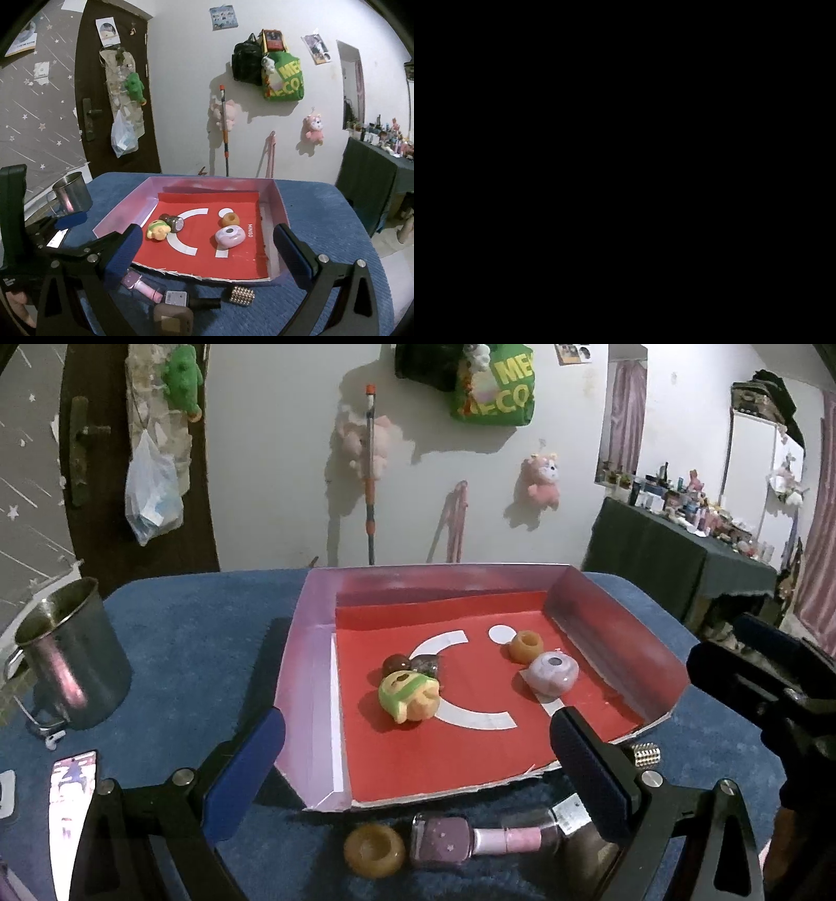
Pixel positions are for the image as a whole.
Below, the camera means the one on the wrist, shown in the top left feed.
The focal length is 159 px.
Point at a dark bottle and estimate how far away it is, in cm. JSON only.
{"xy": [192, 300], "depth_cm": 16.5}
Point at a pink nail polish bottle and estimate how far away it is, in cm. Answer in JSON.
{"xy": [140, 283], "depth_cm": 18.5}
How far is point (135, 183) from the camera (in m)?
0.53
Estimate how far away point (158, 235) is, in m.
0.27
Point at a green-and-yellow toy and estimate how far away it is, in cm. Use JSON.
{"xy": [158, 230], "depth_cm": 27.4}
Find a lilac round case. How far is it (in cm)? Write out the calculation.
Position in the image: (230, 236)
Opposite edges: (216, 242), (244, 230)
Size in the image = √((244 - 216)² + (242 - 230)²) = 30 px
Physical size ≈ 5.2 cm
Distance = focal length · physical size / size in the image = 159 · 5.2 / 30 = 27.6 cm
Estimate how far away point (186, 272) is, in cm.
22.1
